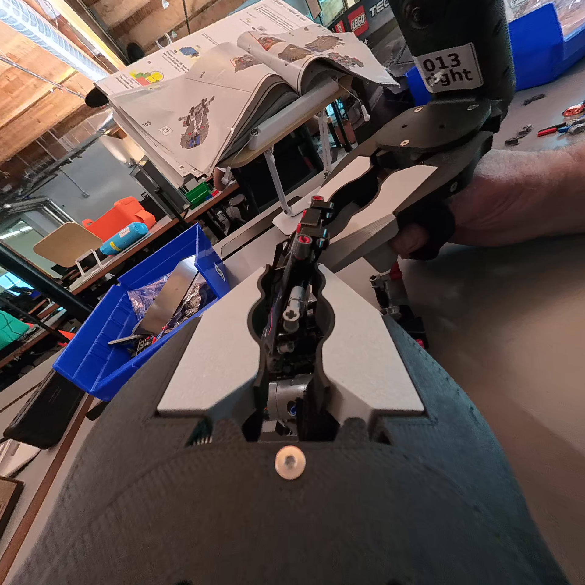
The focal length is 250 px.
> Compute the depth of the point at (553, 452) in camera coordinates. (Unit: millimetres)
119 mm
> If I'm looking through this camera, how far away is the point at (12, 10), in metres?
2.109 m
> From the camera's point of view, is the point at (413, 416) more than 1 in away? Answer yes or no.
yes
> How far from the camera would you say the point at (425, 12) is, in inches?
5.2 in
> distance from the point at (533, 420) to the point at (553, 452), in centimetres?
1.5 cm
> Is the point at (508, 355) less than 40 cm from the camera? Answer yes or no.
yes
